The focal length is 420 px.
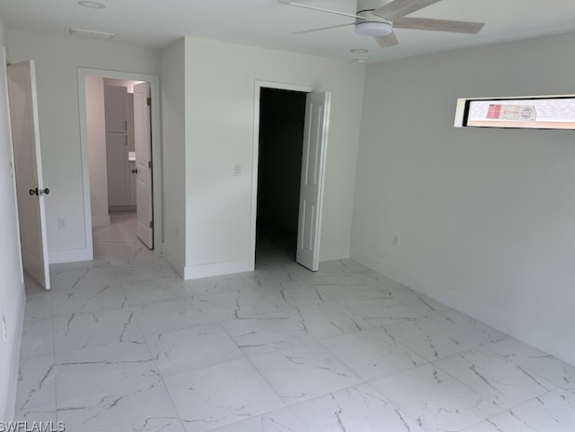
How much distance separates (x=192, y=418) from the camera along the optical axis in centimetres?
231

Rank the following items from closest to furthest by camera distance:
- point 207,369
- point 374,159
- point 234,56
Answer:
point 207,369 < point 234,56 < point 374,159

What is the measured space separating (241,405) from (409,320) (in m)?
1.81

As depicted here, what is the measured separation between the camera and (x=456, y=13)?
2.67 m

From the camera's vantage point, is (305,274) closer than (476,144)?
No

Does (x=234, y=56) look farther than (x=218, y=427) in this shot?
Yes

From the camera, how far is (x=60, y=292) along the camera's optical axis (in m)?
3.83

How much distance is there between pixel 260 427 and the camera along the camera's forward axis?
226 cm

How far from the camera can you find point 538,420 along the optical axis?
244 cm

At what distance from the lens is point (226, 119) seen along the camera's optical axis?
13.7 feet

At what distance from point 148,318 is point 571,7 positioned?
363cm

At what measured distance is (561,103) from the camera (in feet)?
10.0

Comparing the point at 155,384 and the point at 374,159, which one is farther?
the point at 374,159

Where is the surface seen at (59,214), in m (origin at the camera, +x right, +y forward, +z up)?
(-2.47, 4.53, 0.02)

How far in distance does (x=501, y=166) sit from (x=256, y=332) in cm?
243

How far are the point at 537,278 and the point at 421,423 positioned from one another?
1644 millimetres

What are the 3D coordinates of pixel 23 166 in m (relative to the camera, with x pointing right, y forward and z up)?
(-2.46, 3.91, 0.46)

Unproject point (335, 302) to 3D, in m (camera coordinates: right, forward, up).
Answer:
(0.46, 3.96, -0.82)

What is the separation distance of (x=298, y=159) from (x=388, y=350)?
12.0 feet

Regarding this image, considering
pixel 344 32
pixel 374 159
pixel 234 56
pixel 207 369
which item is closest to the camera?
pixel 207 369

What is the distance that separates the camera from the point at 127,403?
239 centimetres

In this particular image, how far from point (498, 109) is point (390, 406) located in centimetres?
254

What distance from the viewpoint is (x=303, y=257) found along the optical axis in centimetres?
492
